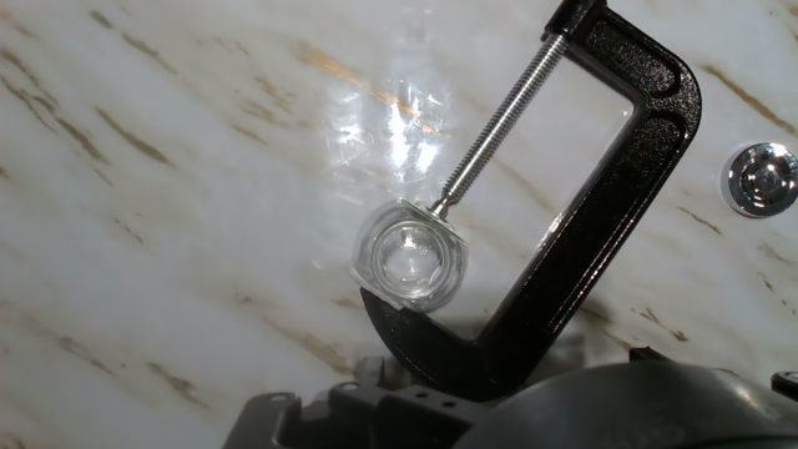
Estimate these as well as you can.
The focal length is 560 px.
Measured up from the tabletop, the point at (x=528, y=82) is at 2.2 centimeters.
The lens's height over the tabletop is 42.4 centimeters.
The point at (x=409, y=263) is 0.0 centimeters above the tabletop.
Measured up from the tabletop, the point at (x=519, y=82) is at 2.0 centimeters.
